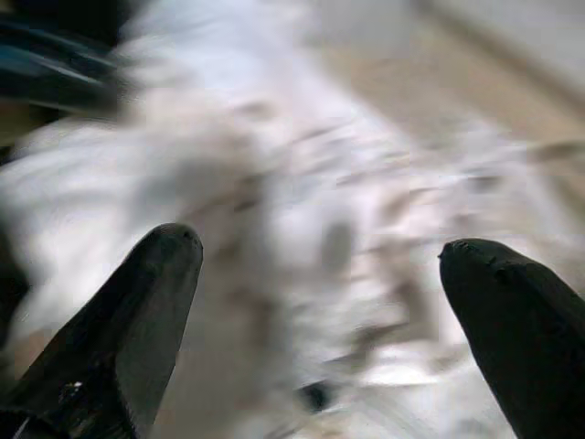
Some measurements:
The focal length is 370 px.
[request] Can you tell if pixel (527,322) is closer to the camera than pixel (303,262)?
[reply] Yes
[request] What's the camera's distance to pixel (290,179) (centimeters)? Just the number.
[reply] 21.2
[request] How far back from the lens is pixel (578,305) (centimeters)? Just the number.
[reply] 6.4
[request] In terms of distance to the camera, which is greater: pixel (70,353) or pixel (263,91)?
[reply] pixel (263,91)
